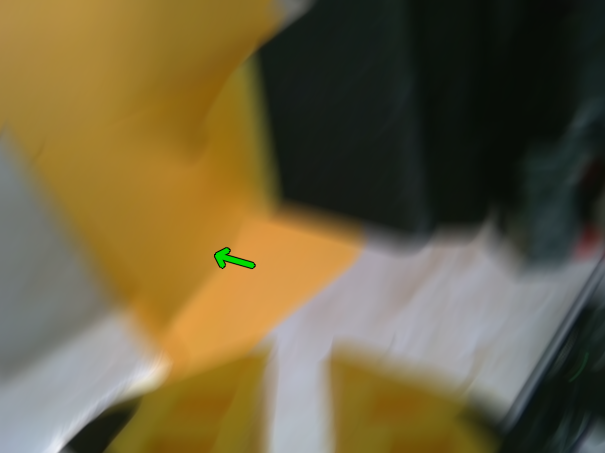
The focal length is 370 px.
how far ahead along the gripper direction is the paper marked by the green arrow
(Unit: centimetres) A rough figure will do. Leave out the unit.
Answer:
4
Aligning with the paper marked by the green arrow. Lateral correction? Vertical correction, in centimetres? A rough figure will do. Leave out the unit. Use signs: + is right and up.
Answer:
(-3, +1)
